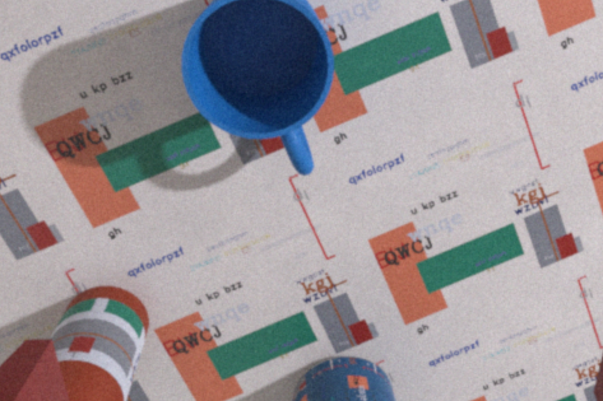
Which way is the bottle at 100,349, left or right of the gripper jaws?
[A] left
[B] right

[A] left

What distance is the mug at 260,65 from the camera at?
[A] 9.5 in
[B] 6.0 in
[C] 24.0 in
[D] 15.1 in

[D] 15.1 in

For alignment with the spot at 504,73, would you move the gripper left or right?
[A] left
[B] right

[B] right

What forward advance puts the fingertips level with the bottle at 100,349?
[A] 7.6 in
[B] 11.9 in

[A] 7.6 in

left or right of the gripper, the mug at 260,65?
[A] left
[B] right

[A] left

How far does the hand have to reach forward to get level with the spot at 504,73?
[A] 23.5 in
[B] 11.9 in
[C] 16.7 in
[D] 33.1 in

[B] 11.9 in

